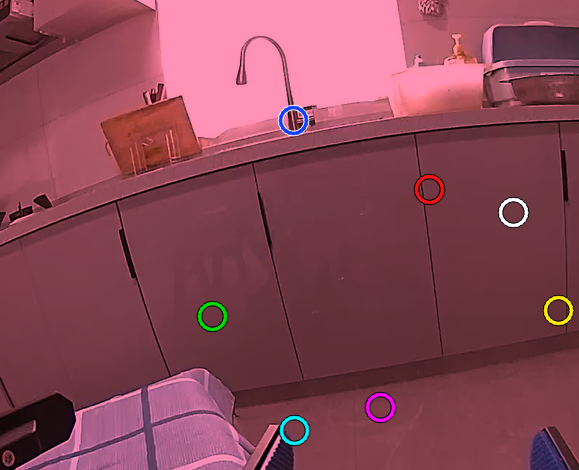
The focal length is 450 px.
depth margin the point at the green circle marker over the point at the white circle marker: 0.18 m
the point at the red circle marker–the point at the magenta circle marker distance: 0.63 m
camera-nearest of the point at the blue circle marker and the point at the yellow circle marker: the point at the yellow circle marker
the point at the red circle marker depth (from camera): 1.14 m
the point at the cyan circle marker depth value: 1.21 m
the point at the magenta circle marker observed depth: 1.21 m
